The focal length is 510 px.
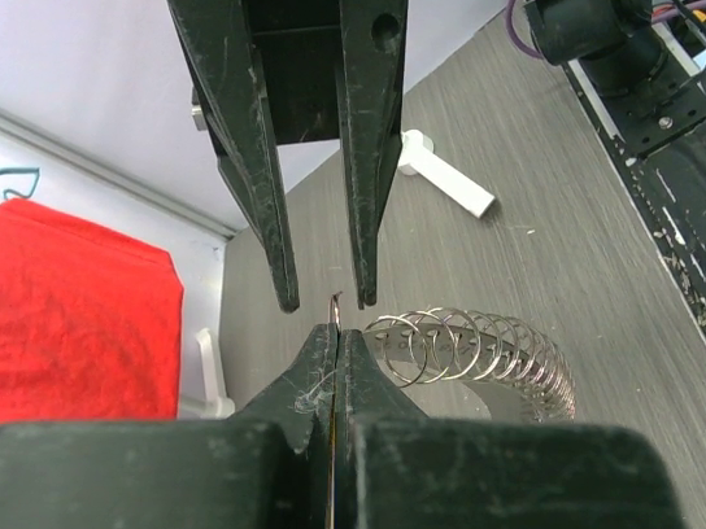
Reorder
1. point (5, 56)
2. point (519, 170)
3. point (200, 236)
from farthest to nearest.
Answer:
point (200, 236) > point (5, 56) > point (519, 170)

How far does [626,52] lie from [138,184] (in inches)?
32.75

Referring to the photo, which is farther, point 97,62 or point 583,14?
point 97,62

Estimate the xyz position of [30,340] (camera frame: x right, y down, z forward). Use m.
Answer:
(-0.372, 0.087, 0.570)

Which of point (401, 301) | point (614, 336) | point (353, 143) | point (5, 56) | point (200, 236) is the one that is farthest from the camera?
point (200, 236)

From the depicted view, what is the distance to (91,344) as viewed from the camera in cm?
61.7

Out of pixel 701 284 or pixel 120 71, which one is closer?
pixel 701 284

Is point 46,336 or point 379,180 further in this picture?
point 46,336

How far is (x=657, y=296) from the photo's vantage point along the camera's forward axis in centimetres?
42.4

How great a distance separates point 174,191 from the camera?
3.277 feet

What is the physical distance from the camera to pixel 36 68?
77.8 cm

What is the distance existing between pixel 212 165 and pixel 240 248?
169mm

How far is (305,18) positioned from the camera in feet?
0.530

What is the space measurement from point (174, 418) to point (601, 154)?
1.933 feet

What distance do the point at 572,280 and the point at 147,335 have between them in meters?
0.526

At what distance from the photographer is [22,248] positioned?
0.614 m

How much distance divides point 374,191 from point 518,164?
1.573 feet

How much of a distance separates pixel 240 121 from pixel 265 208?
25 mm

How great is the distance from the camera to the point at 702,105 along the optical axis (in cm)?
44.9

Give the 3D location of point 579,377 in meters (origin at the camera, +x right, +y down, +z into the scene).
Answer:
(0.197, 0.099, 0.442)

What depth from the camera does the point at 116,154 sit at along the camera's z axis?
0.920 meters

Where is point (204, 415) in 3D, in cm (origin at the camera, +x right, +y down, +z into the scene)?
(-23.4, 23.8, 78.5)

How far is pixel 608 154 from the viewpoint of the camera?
509 millimetres
